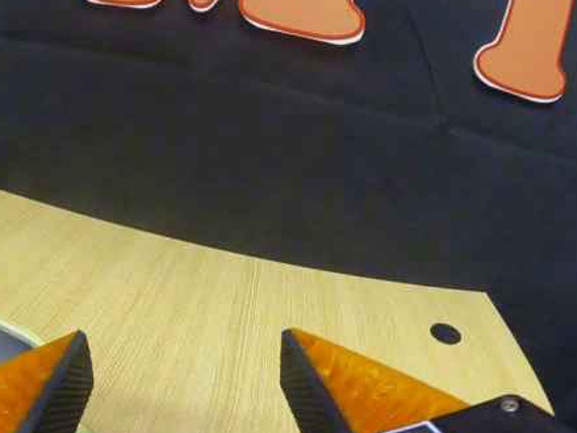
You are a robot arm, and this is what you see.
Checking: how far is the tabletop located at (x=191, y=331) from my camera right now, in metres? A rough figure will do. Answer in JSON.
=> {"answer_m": 0.48}
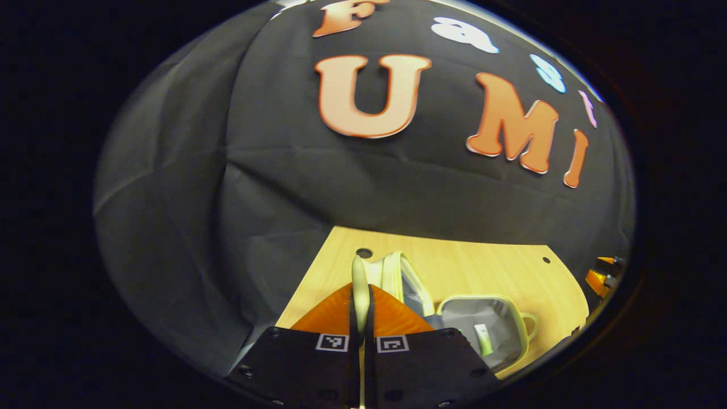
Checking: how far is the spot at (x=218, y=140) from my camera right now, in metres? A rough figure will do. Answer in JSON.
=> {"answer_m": 0.43}
